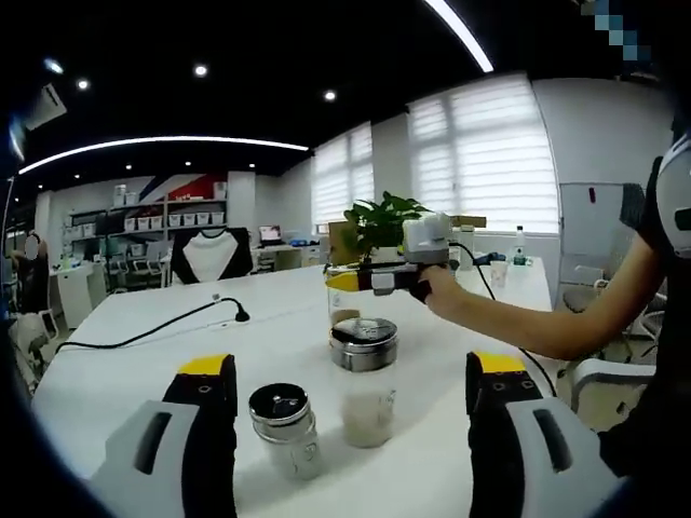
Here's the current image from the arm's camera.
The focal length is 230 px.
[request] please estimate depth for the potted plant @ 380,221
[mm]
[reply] 932 millimetres.
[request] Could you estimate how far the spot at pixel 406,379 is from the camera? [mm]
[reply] 273 millimetres.
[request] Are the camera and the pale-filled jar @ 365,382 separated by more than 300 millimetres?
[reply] No.
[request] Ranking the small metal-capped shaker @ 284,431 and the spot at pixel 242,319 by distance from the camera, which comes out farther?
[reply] The spot at pixel 242,319.
